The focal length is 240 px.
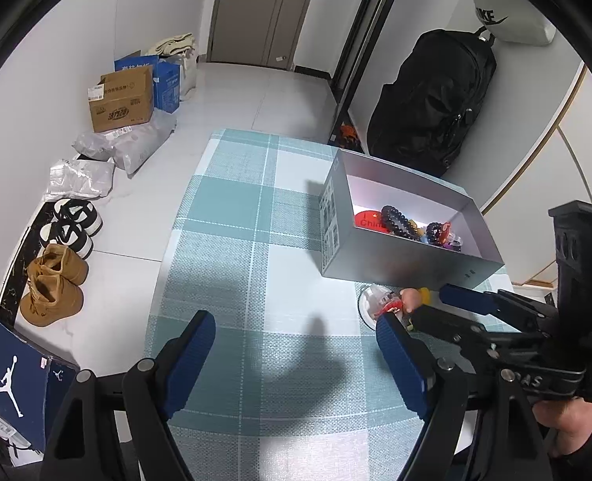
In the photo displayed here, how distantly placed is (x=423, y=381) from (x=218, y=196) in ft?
0.694

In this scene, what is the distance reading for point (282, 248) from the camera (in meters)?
0.200

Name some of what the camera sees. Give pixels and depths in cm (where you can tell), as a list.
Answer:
- teal-and-white checked cloth [255, 261]: 18.7 cm
- black backpack [431, 104]: 39.1 cm
- charm [389, 306]

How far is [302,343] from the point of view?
0.156 metres

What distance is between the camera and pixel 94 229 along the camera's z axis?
563mm

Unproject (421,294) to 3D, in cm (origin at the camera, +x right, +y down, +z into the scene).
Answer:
(10.7, 4.4, 18.2)

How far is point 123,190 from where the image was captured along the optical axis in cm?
70.5

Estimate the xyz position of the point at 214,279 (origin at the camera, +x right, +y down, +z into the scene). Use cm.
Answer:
(-5.9, 2.8, 16.8)

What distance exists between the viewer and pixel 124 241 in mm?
602

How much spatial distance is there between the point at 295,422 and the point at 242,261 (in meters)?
0.123

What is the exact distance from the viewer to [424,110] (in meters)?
0.409

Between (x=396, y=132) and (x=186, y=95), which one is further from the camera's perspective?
(x=186, y=95)

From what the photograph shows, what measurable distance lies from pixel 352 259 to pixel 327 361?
75mm

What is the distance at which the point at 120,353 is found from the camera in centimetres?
43.1

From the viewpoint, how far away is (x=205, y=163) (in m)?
0.240

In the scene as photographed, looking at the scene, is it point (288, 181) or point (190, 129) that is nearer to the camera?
point (288, 181)

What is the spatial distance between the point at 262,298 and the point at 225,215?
8.2 cm

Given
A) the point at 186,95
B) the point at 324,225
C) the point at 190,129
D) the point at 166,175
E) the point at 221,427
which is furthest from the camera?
the point at 186,95
